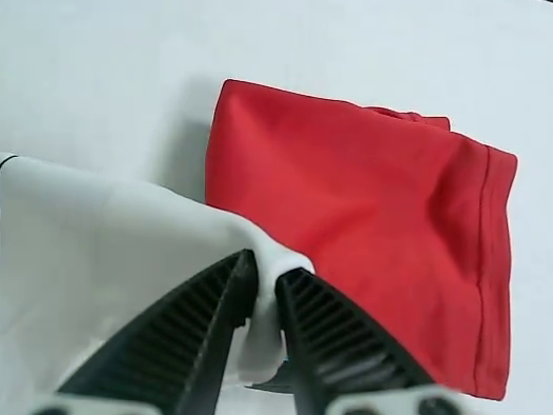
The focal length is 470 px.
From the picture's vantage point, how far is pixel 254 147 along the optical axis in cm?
25.5

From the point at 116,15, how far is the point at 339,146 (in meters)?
0.171

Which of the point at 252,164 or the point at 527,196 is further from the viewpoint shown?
the point at 527,196

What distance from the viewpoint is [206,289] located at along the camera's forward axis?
118mm

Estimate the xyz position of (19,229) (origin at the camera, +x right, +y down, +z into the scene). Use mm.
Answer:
(-119, 10, 224)

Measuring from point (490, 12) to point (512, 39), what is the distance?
2.9 centimetres

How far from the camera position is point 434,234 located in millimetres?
269

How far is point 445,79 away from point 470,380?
0.728ft

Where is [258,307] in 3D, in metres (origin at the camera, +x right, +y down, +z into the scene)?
(-0.005, 0.028, 0.136)

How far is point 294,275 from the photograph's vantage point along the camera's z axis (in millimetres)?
131

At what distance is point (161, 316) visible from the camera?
107mm

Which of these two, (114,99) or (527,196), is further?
(527,196)

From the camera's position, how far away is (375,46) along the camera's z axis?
352 mm

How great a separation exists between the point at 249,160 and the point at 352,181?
6.0 cm

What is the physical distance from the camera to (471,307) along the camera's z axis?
253 mm

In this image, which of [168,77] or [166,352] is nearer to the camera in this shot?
[166,352]

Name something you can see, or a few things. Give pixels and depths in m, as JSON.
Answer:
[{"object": "folded red shirt", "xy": [362, 210], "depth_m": 0.261}]

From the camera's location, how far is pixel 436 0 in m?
0.378
